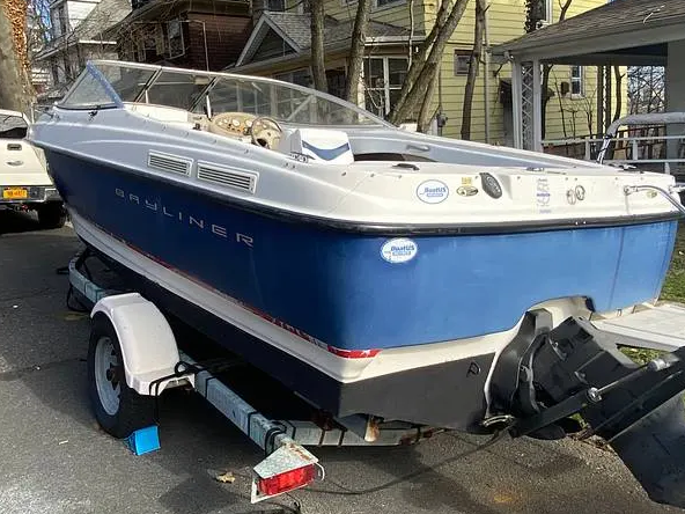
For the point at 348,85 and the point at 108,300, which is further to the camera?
the point at 348,85

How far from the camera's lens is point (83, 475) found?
3292mm

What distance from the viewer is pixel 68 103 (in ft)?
17.9

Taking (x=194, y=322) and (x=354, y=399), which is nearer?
(x=354, y=399)

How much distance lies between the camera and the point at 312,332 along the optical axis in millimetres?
2666

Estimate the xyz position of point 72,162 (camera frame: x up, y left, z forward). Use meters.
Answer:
(0.70, 2.02, 4.97)

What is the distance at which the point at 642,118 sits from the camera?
7.74 metres

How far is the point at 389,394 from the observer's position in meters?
2.72

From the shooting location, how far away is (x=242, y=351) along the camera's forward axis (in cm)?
329

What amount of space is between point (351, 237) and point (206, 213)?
1.05 metres

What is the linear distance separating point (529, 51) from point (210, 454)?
11.1 metres

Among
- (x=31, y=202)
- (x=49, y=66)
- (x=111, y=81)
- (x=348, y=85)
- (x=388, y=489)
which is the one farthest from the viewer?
(x=49, y=66)

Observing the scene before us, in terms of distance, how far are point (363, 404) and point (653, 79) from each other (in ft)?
110

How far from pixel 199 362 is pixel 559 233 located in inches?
75.9

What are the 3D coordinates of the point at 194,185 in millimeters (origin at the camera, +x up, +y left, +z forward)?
(341, 708, 3242)

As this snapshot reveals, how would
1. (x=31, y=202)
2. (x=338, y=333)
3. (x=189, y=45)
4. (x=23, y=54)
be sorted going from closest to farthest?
(x=338, y=333) < (x=31, y=202) < (x=23, y=54) < (x=189, y=45)

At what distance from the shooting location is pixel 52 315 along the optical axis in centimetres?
571

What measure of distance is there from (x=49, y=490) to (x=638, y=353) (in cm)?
393

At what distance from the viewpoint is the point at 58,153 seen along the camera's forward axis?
5.20 m

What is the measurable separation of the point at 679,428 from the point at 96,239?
4058mm

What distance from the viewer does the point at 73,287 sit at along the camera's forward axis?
5197 millimetres

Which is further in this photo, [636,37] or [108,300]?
[636,37]

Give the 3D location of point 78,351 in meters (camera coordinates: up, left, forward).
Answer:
(-0.69, 1.93, 4.92)
